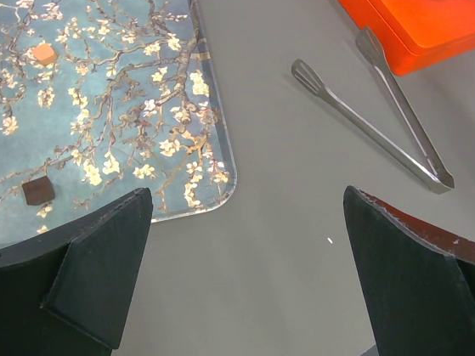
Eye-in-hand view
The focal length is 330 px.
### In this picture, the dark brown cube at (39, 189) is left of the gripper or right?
left

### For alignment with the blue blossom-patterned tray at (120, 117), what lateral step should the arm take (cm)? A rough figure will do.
17 left

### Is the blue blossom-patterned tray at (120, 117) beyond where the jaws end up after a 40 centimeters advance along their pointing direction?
No.

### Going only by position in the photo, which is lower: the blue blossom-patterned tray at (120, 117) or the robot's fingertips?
The robot's fingertips.

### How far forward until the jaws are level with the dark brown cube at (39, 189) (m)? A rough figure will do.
0.12

